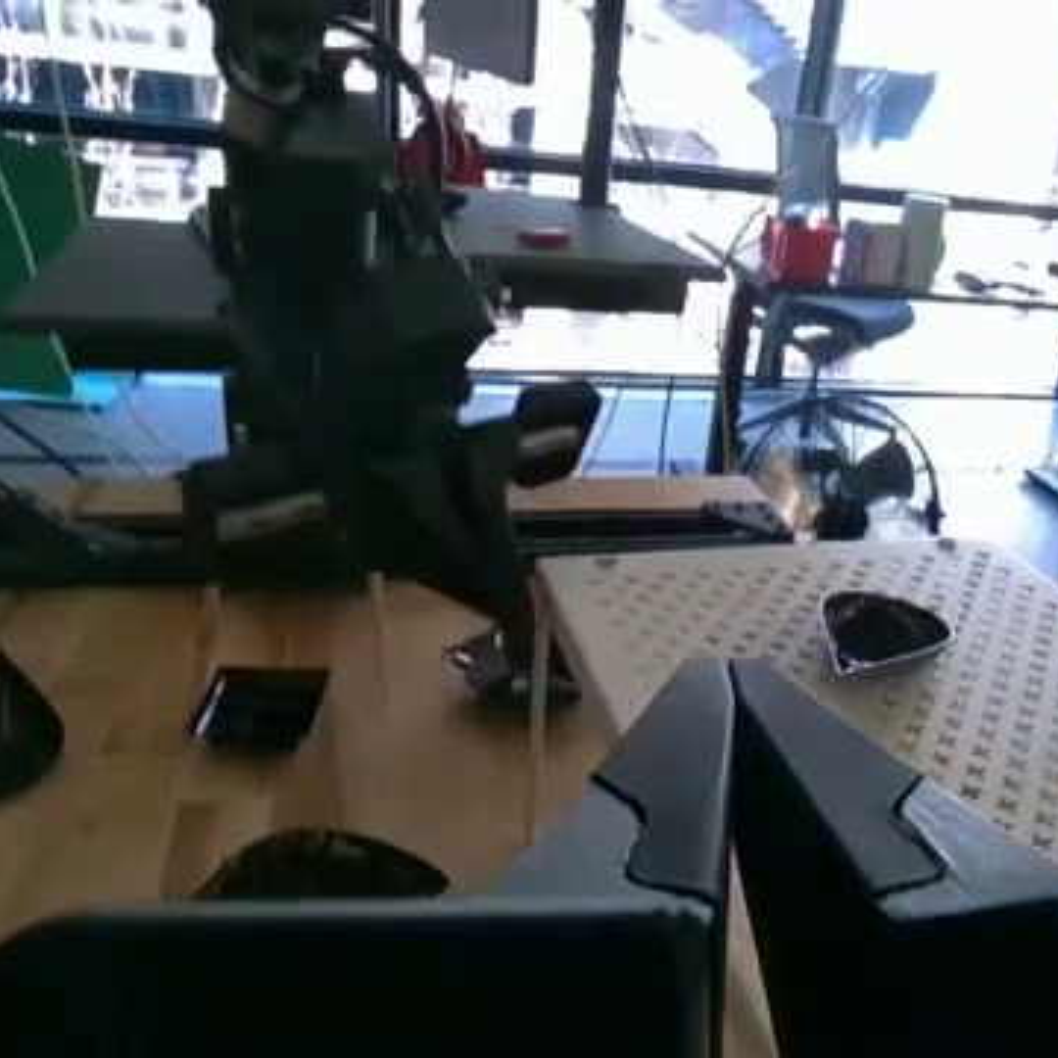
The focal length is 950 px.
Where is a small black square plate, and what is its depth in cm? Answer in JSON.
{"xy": [254, 718], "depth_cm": 50.9}
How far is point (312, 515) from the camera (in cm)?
36.5
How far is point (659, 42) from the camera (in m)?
3.219
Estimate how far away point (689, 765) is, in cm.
7.6
